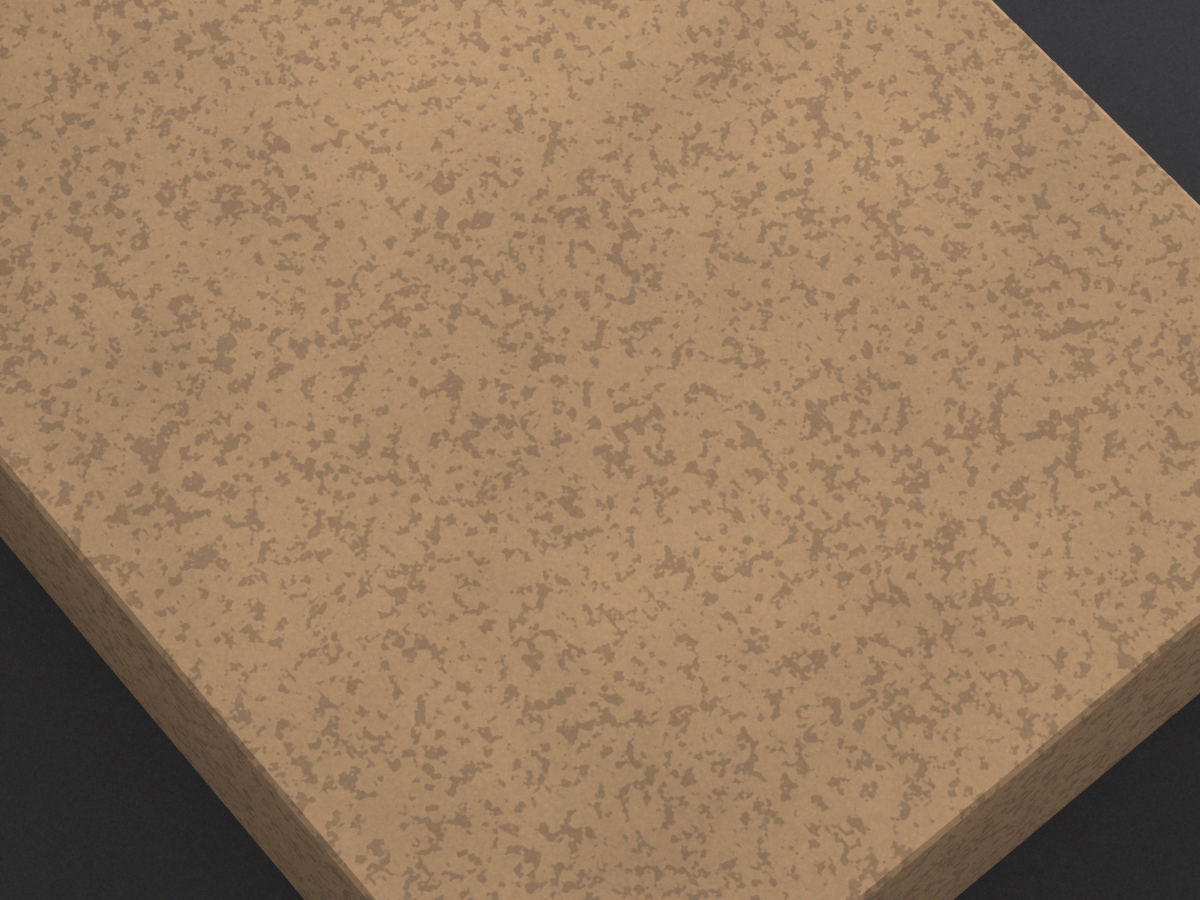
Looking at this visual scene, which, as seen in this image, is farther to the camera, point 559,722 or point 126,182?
point 126,182

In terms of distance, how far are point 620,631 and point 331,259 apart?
7.3 cm

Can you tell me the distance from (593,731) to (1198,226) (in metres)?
0.122

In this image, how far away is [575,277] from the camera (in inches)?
21.64

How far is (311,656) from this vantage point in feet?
1.723

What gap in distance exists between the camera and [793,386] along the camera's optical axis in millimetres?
543

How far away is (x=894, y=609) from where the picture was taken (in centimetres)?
52.9

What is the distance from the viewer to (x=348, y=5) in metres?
0.568

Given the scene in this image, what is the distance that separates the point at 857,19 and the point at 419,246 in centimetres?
7.8

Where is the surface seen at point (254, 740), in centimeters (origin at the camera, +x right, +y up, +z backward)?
(-4.9, -4.1, -52.0)

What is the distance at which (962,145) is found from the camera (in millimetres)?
559

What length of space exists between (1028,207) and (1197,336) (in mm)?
32

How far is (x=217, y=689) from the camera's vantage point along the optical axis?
523mm

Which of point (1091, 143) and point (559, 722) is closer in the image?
point (559, 722)

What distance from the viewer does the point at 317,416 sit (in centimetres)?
54.0

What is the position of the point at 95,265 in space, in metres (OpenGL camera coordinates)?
(-0.076, 0.028, -0.550)

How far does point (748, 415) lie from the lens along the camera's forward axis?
0.541 metres

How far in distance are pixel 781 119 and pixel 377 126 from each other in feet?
0.202

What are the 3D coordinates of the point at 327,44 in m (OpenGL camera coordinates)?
(-0.042, 0.062, -0.565)
